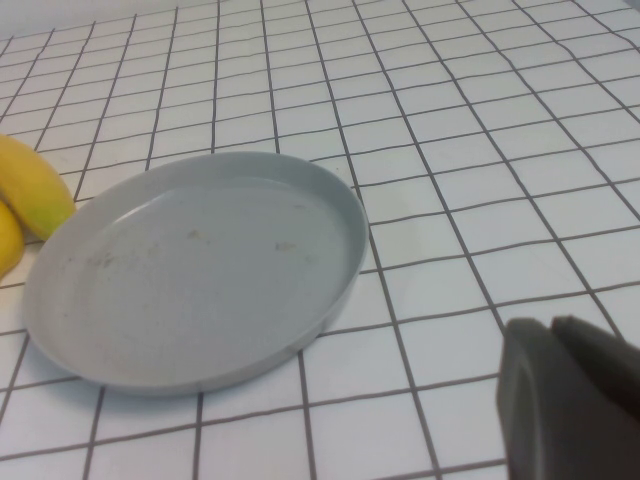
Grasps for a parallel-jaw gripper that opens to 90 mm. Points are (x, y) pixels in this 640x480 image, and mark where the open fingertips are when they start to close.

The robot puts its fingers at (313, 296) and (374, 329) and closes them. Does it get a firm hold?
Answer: Yes

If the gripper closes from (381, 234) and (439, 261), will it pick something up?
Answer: No

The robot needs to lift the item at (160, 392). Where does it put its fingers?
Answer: [[323, 282], [371, 298]]

